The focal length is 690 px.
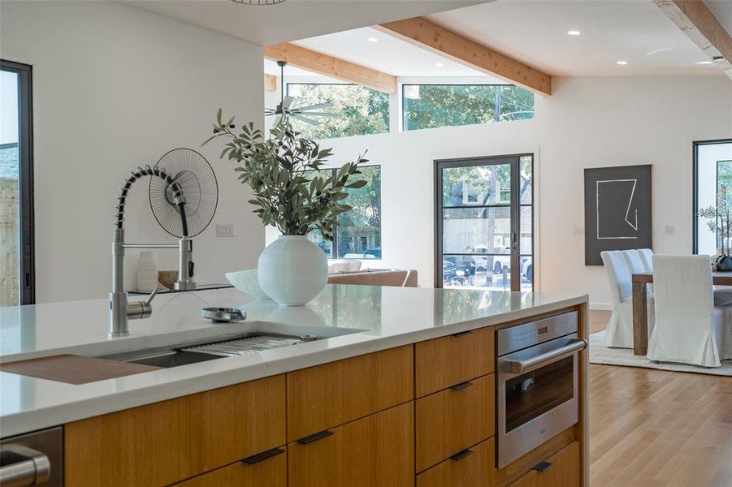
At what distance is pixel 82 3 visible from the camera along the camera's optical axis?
175 inches

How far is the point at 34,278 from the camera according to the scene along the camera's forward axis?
166 inches

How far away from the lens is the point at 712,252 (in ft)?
27.8

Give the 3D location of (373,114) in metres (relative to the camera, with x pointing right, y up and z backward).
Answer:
(0.12, 2.08, -11.17)

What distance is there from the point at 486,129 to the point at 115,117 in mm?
6368

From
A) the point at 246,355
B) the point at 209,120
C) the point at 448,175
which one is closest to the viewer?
the point at 246,355

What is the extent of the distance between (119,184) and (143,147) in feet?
1.10

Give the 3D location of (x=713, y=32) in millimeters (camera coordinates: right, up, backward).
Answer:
(2753, 1669, -5484)

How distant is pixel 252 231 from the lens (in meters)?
5.66

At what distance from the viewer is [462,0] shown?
443cm

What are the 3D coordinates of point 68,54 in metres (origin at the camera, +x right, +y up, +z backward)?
(-1.88, 1.19, -4.38)

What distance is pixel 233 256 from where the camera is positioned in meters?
5.50

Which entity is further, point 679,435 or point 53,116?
point 53,116

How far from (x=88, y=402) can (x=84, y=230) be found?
383 cm

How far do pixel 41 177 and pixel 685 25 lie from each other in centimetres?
454

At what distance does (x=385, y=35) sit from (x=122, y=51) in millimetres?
3931

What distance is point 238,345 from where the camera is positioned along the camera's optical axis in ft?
5.66

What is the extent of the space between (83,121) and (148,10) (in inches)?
36.7

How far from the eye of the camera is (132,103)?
4.77m

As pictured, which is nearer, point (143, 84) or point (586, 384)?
point (586, 384)

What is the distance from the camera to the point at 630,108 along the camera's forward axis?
8906 mm

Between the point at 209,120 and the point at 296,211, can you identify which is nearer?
the point at 296,211

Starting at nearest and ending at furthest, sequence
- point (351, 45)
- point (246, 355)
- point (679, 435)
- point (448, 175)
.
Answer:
point (246, 355), point (679, 435), point (351, 45), point (448, 175)
